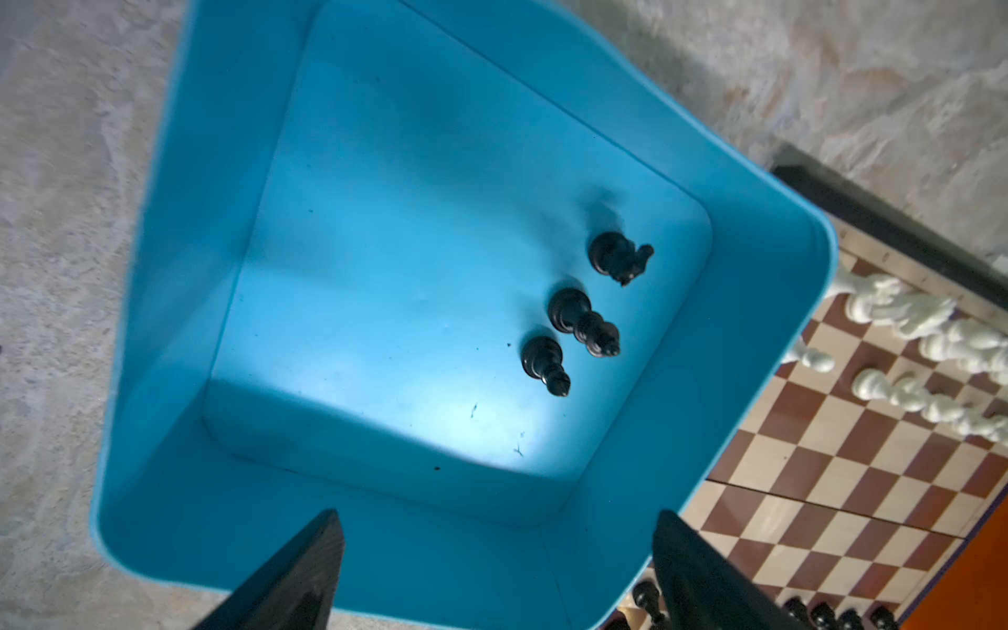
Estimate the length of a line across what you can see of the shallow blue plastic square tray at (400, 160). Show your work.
Real span ≈ 18.8 cm
Edges: (134, 256), (777, 361)
Apparent span = √((777 - 134)² + (361 - 256)²) = 652 px
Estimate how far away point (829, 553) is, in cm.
23.4
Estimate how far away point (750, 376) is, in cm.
12.8
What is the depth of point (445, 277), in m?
0.15
